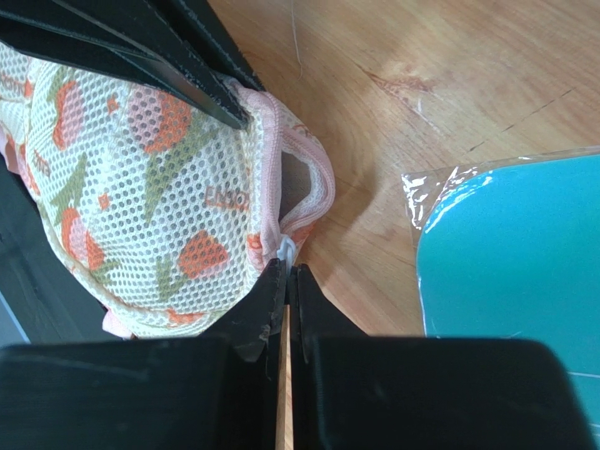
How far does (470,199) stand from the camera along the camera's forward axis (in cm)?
13.5

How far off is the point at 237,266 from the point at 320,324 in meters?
0.074

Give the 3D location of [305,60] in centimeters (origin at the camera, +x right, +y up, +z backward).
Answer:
(0.2, 6.6, -16.0)

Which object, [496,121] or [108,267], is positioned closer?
[496,121]

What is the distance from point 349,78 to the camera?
0.151 metres

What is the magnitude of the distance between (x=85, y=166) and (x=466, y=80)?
14.1cm

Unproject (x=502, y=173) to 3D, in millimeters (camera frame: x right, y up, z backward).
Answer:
(64, 16, -128)

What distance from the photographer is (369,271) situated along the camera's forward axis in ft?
0.528

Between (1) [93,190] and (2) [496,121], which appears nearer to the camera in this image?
(2) [496,121]

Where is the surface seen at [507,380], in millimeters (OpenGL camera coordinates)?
(17, -13, -33)

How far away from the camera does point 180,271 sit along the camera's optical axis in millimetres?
158

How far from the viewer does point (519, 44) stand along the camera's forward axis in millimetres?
120

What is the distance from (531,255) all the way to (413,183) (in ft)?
0.145

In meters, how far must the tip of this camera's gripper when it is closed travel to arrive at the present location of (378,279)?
0.036

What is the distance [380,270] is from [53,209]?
13.8cm

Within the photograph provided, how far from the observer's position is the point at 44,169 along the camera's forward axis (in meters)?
0.164

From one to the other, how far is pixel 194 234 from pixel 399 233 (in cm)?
7.7

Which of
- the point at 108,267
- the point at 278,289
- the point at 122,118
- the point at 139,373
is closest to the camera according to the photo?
the point at 139,373

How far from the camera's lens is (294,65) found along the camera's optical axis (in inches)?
6.43

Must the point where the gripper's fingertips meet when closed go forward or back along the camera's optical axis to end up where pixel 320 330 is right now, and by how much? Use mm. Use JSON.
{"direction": "back", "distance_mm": 65}

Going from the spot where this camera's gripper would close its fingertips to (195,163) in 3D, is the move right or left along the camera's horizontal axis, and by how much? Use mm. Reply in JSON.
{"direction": "left", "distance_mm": 33}

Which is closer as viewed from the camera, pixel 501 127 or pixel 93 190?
pixel 501 127

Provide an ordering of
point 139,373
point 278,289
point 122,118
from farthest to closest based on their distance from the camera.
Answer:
point 122,118 → point 278,289 → point 139,373

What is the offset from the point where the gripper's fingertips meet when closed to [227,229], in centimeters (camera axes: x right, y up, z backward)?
(-2.3, 1.5, -0.1)

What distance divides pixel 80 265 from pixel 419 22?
164 mm

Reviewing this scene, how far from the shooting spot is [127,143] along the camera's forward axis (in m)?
0.144

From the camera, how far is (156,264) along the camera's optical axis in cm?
15.8
